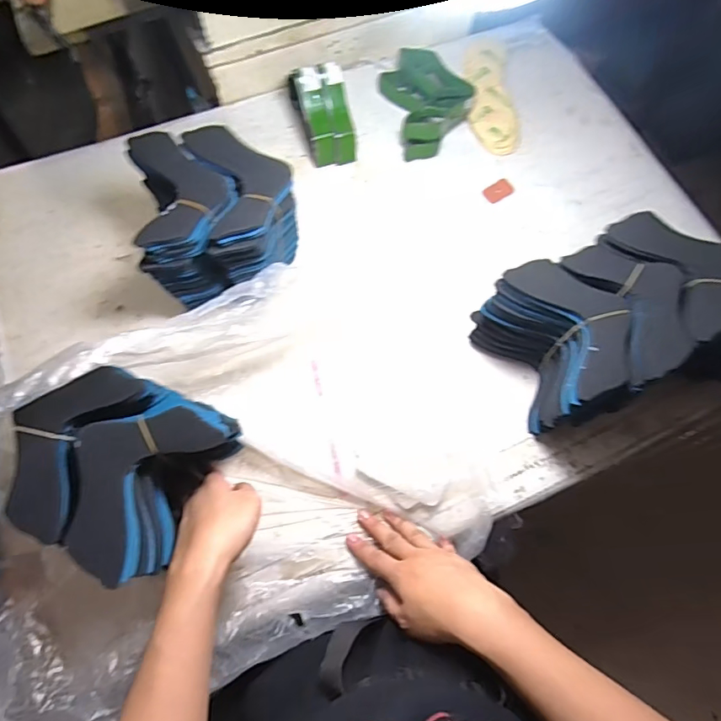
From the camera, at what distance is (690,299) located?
49.5cm

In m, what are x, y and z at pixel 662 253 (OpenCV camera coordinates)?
(0.319, -0.112, 0.497)

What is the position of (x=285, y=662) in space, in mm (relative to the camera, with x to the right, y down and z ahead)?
(-72, 291, 454)

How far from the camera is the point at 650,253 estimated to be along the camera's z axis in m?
0.500

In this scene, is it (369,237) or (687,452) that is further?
(687,452)

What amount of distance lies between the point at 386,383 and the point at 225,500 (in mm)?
262

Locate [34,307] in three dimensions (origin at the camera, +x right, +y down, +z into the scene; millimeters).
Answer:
(-442, -72, 637)

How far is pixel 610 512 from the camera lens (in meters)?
1.641

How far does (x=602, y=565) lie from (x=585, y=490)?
0.249 meters

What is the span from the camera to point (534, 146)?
766 mm

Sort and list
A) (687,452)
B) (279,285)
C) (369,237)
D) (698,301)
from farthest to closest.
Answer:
(687,452)
(369,237)
(279,285)
(698,301)

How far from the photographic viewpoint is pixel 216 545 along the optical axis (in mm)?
401

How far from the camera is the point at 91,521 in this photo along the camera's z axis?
38.9cm

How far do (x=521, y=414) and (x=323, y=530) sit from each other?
11.12 inches

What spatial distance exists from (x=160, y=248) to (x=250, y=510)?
0.292 m

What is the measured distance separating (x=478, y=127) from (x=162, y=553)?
29.00 inches

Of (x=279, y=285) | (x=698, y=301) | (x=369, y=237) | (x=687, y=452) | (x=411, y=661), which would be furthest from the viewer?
(x=687, y=452)

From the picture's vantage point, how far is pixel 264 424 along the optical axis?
1.837 ft

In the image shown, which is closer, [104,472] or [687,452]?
[104,472]

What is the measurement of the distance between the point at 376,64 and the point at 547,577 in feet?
5.429

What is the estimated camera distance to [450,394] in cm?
61.5

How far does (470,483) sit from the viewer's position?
567mm

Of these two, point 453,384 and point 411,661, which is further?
point 453,384
